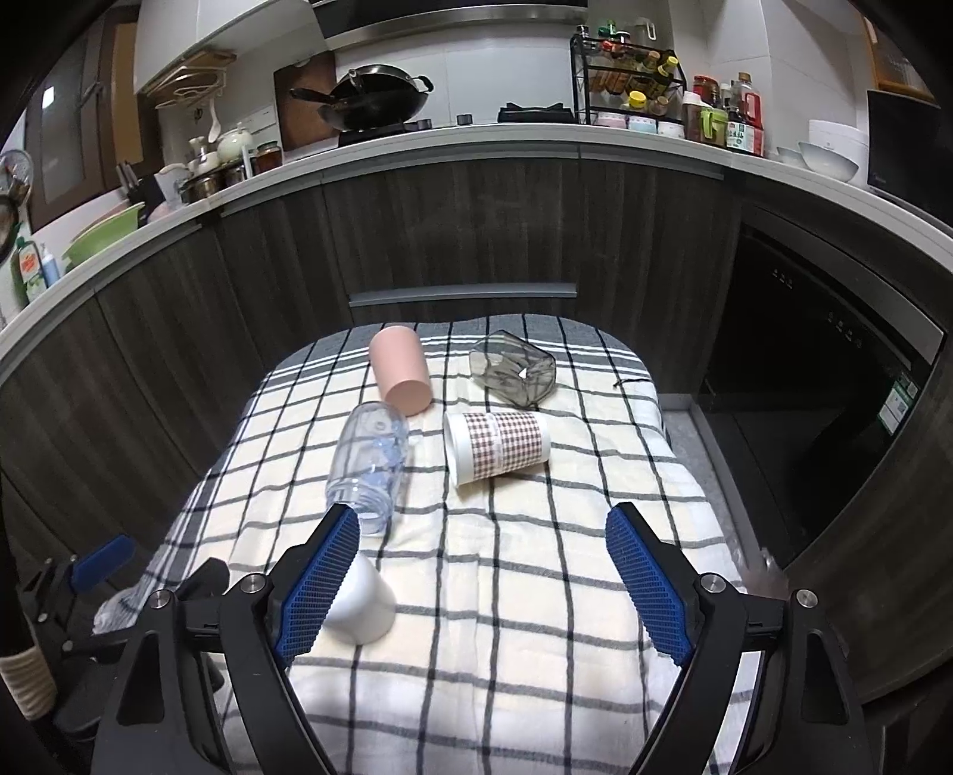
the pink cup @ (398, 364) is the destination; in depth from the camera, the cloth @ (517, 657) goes farther
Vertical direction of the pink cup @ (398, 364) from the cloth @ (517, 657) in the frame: up
